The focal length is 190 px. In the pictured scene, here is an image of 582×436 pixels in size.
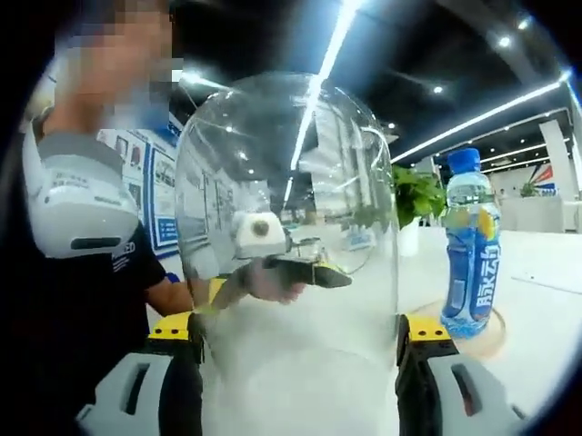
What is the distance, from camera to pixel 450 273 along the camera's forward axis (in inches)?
6.14

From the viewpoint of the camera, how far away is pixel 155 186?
160.5cm

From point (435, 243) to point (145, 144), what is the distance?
2.414 meters

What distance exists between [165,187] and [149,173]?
0.342m

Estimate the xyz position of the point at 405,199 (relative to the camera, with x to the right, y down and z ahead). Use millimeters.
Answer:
(321, -72, 516)

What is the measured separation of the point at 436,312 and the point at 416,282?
0.570 ft

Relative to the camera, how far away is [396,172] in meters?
0.543

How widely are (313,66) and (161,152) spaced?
2168 millimetres

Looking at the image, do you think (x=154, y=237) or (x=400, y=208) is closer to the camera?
(x=400, y=208)

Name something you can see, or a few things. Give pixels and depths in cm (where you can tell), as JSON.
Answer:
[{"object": "cover", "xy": [286, 236]}, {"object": "Mizone", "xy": [471, 250]}, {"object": "green plant", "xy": [416, 195], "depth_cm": 49.0}]

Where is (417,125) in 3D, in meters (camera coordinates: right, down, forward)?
(2.422, -1.987, 2.999)

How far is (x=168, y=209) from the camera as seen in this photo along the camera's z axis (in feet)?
6.153

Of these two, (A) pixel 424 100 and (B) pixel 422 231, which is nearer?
(B) pixel 422 231

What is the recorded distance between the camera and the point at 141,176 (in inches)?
52.57

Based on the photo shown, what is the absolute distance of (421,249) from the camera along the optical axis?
0.651 metres

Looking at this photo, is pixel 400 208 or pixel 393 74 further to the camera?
pixel 393 74

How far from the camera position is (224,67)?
1764mm

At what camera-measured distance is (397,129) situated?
328.0 centimetres
